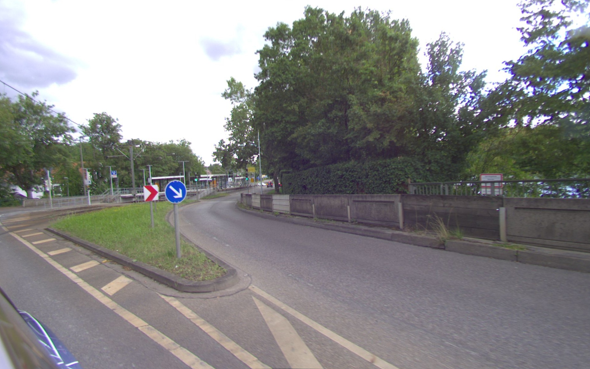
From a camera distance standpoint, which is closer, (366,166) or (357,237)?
(357,237)

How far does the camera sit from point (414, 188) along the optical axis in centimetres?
970

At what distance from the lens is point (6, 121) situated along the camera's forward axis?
36361mm

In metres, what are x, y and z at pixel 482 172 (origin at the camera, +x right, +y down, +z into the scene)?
(6.97, -0.44, 11.53)

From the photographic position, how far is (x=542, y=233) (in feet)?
18.9

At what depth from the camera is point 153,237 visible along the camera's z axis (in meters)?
9.32

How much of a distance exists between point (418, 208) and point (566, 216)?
292 centimetres

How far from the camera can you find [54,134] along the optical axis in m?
41.3

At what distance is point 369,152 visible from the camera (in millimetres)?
12888

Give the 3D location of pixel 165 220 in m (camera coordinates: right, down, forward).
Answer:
(-6.68, 1.78, 15.71)

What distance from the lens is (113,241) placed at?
28.0 ft

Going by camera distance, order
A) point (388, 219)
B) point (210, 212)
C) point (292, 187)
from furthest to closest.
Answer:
point (210, 212) → point (292, 187) → point (388, 219)

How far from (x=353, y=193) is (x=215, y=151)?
3028 cm

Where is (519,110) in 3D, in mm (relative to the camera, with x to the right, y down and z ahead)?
(6602, -2111, 9097)

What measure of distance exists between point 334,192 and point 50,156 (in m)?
49.1

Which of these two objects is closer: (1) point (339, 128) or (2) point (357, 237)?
(2) point (357, 237)

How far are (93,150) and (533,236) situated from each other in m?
65.0

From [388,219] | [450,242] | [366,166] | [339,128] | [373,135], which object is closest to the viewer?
[450,242]

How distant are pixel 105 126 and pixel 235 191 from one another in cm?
3105

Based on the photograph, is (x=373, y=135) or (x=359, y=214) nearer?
(x=359, y=214)

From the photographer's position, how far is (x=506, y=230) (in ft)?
20.3

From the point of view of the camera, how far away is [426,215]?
25.3ft

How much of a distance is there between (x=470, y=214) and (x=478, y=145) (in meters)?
4.14
